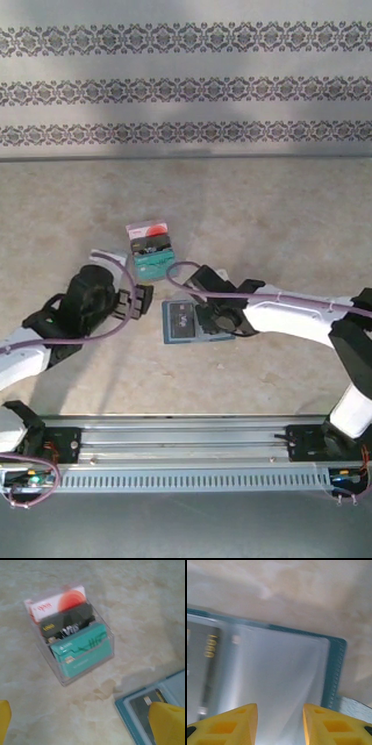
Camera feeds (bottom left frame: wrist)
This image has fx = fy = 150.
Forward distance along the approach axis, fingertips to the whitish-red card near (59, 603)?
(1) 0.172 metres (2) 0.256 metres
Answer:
(1) 0.172 metres
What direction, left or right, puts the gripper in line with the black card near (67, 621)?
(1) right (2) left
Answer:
(2) left
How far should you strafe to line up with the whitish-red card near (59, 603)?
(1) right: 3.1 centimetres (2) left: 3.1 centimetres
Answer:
(2) left: 3.1 centimetres
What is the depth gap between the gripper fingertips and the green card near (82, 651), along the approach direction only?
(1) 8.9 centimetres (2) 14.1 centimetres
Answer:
(2) 14.1 centimetres
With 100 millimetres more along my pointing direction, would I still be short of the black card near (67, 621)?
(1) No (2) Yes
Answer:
(2) Yes
